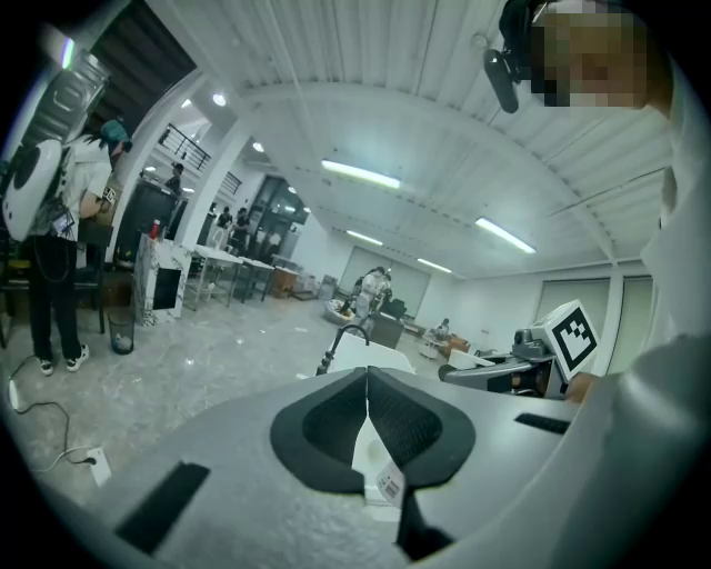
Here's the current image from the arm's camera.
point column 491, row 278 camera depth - 4.32 m.
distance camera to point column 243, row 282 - 2.97 m.
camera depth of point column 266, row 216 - 5.00 m.
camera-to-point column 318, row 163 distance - 2.70 m.
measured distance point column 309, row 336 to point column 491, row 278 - 5.19 m.
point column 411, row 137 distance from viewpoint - 1.57 m.
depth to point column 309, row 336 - 2.67 m.
